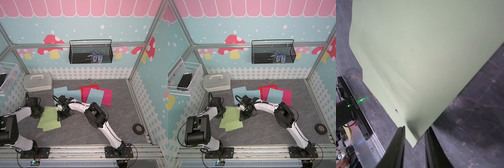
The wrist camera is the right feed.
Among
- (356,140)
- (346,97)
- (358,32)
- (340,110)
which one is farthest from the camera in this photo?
(356,140)

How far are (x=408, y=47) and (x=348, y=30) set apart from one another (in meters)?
0.160

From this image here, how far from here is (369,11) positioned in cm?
9.2

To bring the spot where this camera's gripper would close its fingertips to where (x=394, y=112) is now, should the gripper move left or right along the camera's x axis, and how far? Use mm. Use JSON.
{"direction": "left", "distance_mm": 34}

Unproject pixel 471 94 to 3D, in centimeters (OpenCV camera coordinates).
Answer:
(3.8, 0.7, 7.4)

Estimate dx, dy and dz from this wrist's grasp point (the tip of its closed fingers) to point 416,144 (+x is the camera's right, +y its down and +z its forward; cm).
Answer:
(0.0, 3.3, 4.1)

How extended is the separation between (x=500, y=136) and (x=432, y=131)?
4.9 cm

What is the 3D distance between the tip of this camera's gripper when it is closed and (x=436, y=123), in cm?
2.6

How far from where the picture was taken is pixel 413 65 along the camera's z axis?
0.080 m

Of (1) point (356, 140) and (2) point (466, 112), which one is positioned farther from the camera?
(1) point (356, 140)

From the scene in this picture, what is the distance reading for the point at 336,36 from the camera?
205 mm

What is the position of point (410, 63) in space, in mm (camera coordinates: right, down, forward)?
(-9, -17, 81)

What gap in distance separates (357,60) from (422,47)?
15.7cm

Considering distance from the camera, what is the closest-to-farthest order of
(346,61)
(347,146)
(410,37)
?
1. (410,37)
2. (346,61)
3. (347,146)

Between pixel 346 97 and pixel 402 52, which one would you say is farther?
pixel 346 97

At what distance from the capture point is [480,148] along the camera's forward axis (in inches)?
3.25

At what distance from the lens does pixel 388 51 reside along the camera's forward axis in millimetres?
90

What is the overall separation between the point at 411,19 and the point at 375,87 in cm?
12.3

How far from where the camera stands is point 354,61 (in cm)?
18.1

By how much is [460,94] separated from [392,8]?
86 mm

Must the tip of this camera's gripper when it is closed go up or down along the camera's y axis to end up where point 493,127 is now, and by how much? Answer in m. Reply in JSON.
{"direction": "up", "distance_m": 0.019}

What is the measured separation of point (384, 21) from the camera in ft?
0.270

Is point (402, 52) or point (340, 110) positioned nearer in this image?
point (402, 52)

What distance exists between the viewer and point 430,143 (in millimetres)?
79

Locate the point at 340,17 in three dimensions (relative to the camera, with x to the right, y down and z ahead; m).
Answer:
(-0.152, -0.118, 0.165)

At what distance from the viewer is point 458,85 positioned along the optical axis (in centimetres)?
7.6
